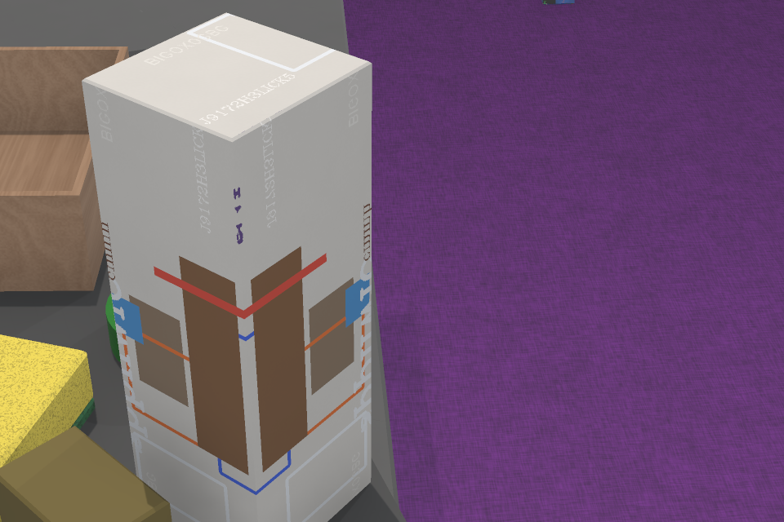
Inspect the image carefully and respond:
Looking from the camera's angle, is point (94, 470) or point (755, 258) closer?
point (94, 470)

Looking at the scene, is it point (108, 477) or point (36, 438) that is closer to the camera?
point (108, 477)

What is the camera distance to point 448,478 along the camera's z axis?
184.8cm

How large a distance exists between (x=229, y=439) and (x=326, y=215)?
3.56 inches

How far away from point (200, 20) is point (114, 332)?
15.61 inches

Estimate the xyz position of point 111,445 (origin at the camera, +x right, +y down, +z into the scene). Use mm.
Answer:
(-122, 81, 562)

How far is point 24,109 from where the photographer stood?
78.0cm

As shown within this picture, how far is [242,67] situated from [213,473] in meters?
0.155

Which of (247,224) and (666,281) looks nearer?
(247,224)

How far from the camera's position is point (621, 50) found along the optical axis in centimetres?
303.4

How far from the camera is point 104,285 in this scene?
2.168 feet

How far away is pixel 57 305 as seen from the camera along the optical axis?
2.119 ft

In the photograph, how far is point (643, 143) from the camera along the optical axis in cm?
266.3

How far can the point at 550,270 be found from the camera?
89.82 inches

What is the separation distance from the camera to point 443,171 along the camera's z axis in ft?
8.402

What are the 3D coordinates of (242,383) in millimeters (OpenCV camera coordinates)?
(-52, 42, 444)

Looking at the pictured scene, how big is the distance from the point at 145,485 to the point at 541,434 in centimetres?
150.9

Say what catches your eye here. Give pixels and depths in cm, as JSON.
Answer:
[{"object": "box", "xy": [240, 267], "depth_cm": 41.5}]
